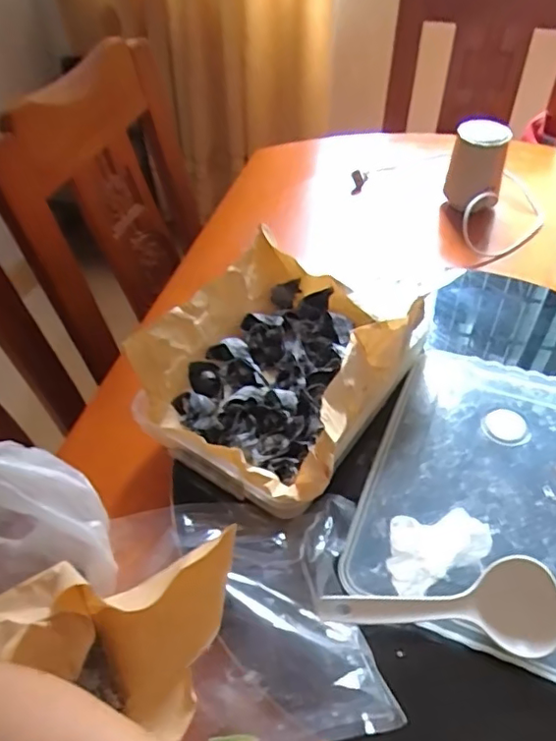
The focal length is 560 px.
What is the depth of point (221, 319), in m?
0.608
